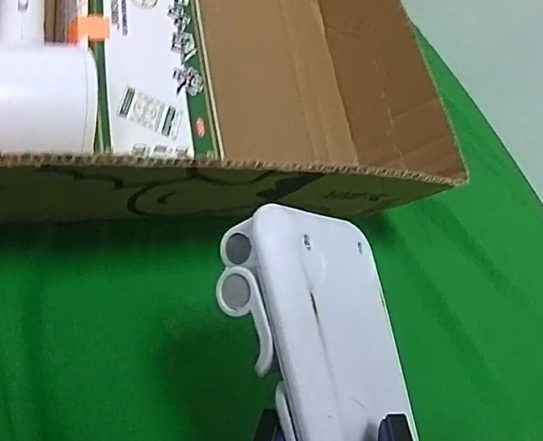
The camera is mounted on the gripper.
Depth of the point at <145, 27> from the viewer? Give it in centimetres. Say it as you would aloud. twenty centimetres
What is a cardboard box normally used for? It is used for storing or shipping things.
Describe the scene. An open cardboard box sits on a green cloth, with white items and a green-and-white printed item inside it. In front of the box, a white plastic object with two round loops on its side is near the gripper. A pale surface shows in the top right corner.
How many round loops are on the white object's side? Two loops
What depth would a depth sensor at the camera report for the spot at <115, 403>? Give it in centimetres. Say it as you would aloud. sixteen centimetres
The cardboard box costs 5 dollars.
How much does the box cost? The box costs 5 dollars.
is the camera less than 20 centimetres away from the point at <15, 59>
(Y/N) Y
